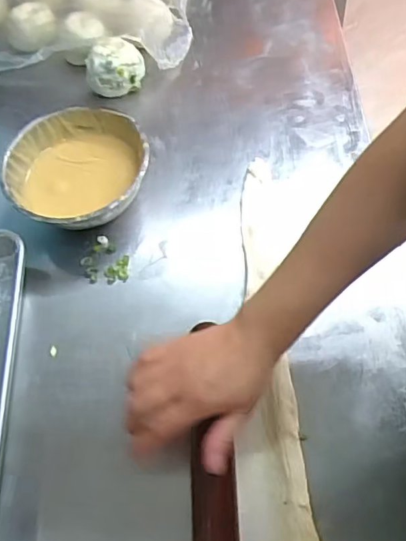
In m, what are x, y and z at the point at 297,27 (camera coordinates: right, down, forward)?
(0.138, -0.354, 0.743)

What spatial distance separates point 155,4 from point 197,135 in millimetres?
238

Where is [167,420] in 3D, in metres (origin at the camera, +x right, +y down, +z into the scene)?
(-0.029, 0.122, 0.418)

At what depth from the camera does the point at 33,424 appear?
0.519 metres

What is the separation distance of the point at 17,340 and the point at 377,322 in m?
0.383

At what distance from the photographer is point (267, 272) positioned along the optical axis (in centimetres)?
55.8

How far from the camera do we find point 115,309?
570 millimetres

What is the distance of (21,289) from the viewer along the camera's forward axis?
1.904 ft

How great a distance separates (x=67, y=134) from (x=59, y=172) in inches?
2.40

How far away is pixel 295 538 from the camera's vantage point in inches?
16.99

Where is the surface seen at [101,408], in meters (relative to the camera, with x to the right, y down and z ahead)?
(-0.105, 0.142, 0.532)

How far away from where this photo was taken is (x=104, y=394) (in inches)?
21.18

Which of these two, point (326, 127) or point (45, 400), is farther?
point (326, 127)

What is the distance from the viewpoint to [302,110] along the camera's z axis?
679 millimetres

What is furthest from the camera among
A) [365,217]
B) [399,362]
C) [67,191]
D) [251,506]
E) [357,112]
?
[357,112]

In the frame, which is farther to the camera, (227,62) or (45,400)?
(227,62)

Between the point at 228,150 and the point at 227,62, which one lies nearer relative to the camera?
the point at 228,150

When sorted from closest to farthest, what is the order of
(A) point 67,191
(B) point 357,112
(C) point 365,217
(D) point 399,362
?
(C) point 365,217 → (D) point 399,362 → (A) point 67,191 → (B) point 357,112

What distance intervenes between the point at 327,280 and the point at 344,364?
0.142m

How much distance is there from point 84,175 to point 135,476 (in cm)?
34.6

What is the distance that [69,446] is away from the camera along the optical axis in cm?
50.9

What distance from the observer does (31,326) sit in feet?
1.860

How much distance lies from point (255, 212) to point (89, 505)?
358mm
